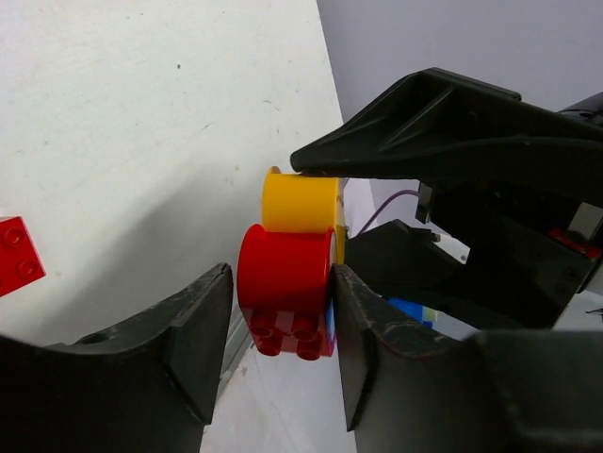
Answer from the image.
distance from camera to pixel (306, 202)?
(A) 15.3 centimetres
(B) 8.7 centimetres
(A)
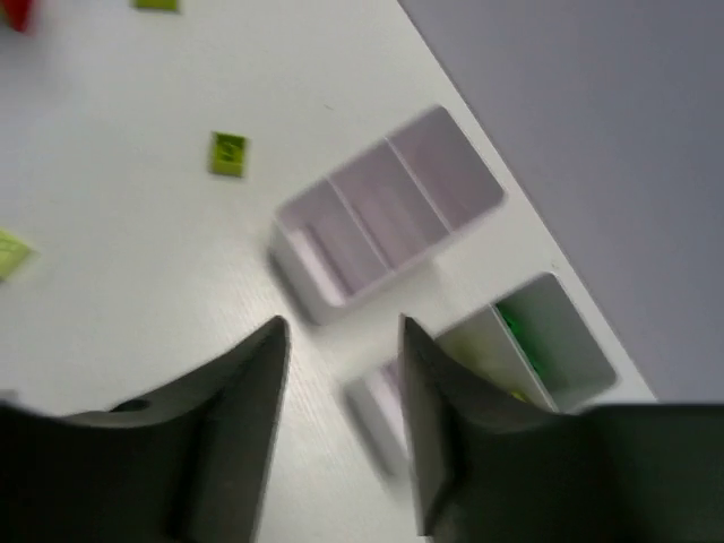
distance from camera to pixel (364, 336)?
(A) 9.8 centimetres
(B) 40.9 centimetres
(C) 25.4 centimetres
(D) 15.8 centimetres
(B)
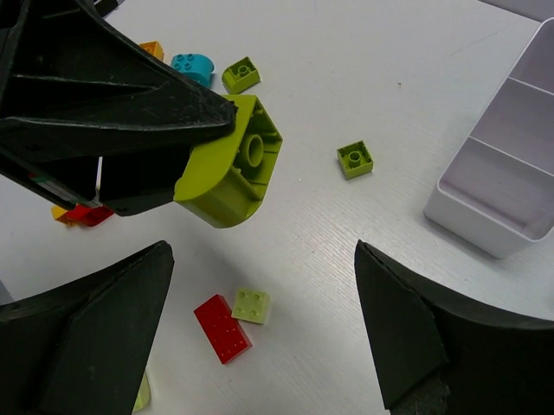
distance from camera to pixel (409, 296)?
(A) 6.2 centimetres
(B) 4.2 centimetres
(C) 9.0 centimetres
(C)
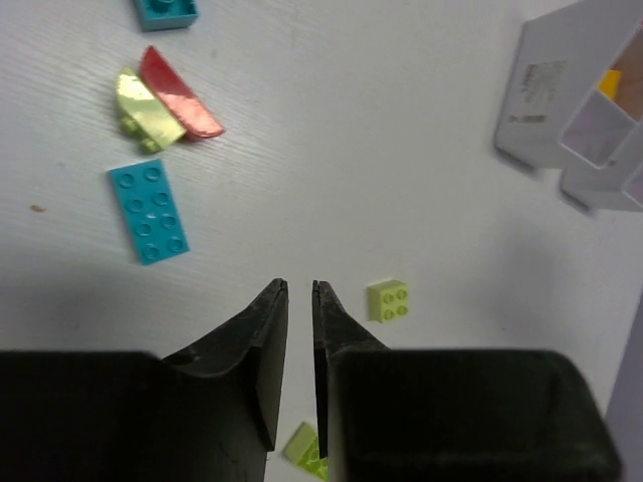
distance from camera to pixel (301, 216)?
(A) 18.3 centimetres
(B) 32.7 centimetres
(B)
